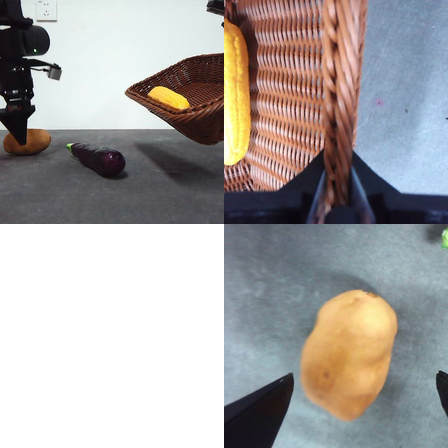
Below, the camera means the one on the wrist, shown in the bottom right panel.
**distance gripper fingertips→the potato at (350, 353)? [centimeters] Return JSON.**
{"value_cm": 1.9}

